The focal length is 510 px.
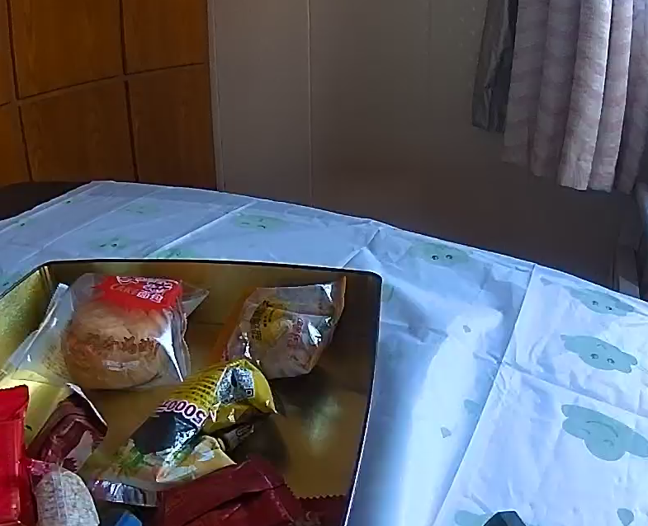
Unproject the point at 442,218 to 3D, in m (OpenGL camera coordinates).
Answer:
(0.355, 0.141, -1.504)

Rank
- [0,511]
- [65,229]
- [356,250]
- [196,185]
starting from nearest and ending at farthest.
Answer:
[0,511] < [356,250] < [65,229] < [196,185]

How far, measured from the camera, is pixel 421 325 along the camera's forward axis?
1.217 feet

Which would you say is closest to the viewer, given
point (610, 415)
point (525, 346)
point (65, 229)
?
point (610, 415)

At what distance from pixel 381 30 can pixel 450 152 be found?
420 mm

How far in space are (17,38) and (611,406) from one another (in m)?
1.458

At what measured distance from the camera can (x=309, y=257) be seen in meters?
0.489

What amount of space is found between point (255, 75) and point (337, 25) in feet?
1.186

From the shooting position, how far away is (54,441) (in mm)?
219

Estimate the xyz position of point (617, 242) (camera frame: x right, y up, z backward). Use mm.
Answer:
(791, 93, -1223)

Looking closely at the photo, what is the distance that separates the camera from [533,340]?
1.214ft

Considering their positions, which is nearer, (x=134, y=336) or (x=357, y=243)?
(x=134, y=336)

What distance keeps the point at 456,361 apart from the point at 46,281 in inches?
12.74

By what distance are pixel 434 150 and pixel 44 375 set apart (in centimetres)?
132.7

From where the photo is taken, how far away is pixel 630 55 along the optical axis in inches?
36.17

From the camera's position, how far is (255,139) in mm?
1791

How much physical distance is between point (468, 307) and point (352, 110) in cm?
125.4

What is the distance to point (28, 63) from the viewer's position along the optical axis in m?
1.138

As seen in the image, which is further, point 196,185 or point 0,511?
point 196,185

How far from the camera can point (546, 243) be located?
4.419 feet

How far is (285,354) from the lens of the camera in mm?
300

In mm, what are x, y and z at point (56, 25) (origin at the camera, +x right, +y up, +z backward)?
(-721, 713, -1175)

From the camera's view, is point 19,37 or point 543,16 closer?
point 543,16
